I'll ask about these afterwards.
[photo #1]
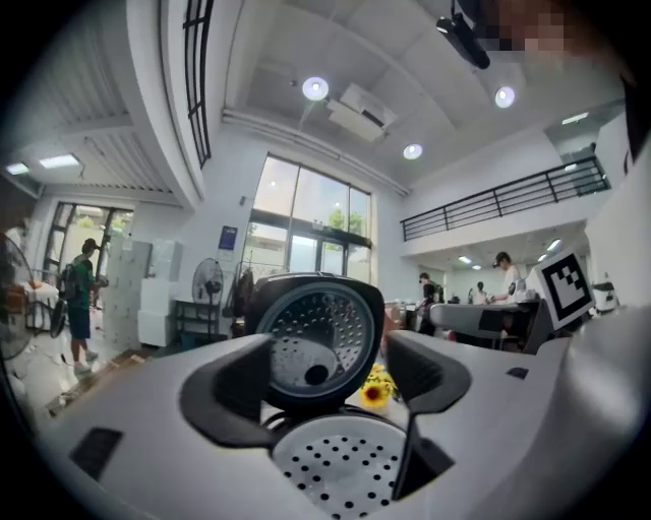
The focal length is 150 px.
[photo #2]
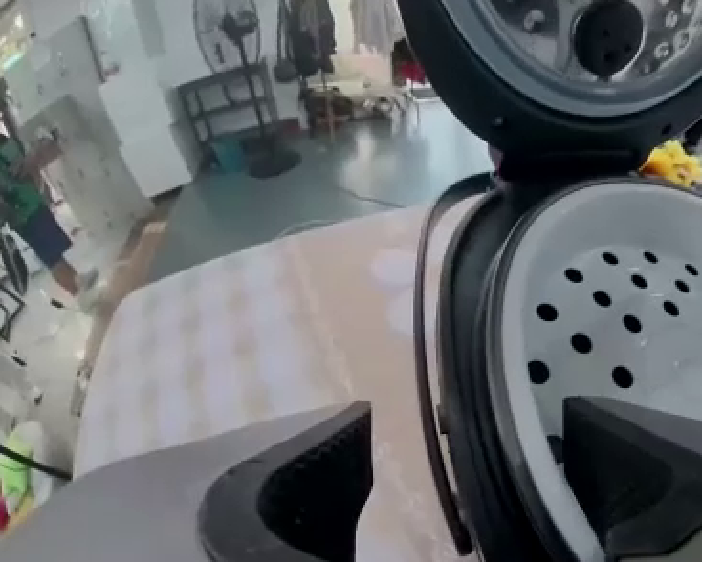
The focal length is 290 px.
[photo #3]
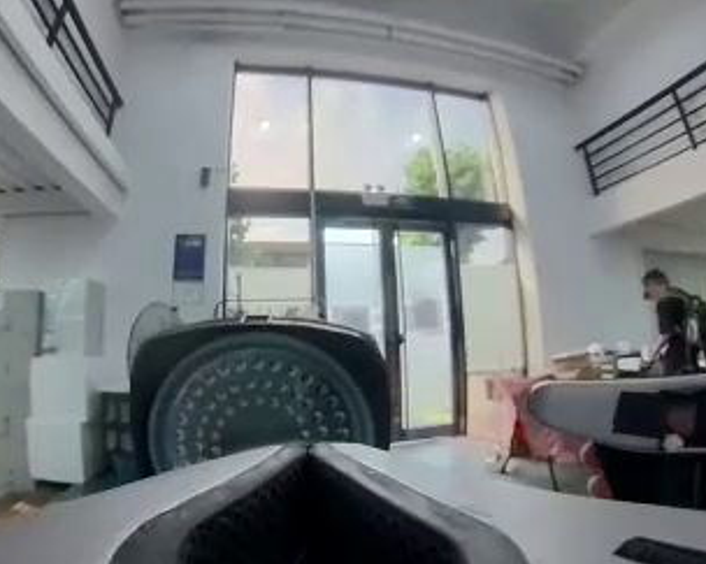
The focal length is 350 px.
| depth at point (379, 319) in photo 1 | 0.3m |
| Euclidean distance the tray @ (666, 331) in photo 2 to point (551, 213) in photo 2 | 0.1m |
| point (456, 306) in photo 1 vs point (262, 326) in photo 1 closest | point (456, 306) in photo 1 |
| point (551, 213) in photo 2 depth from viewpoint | 0.1m |
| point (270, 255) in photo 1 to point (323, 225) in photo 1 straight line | 1.6m |
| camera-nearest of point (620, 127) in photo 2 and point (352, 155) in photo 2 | point (620, 127) in photo 2 |
